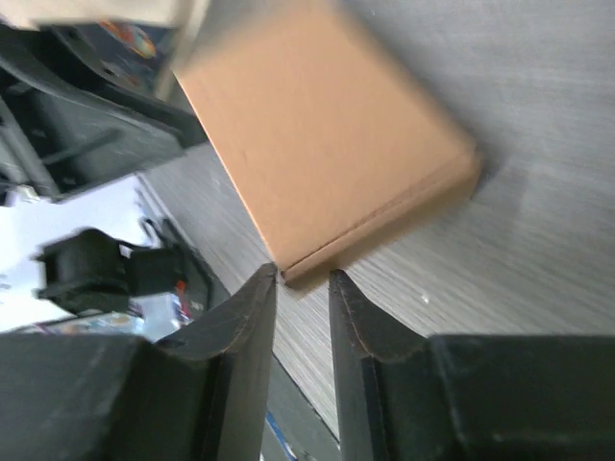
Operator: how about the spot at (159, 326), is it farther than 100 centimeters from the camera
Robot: nope
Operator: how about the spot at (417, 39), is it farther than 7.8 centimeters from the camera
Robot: yep
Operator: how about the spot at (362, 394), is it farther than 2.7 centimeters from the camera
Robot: yep
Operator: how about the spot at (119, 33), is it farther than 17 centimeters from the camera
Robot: yep
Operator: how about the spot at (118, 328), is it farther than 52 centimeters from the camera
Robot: yep
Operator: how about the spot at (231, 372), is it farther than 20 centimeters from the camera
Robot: nope
